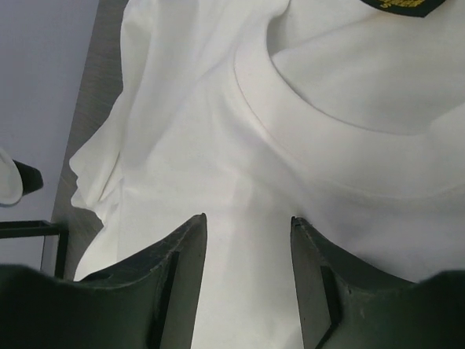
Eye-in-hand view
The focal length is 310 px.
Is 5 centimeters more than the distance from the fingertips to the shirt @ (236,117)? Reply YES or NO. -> NO
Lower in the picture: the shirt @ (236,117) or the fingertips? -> the fingertips
